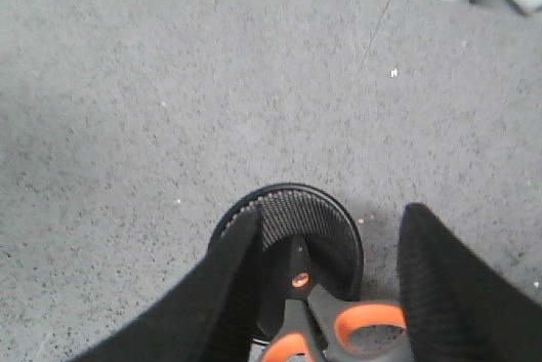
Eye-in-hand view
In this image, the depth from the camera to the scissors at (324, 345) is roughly 0.233 m.
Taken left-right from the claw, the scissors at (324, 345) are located 0.003 m left.
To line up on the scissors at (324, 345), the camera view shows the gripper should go down.
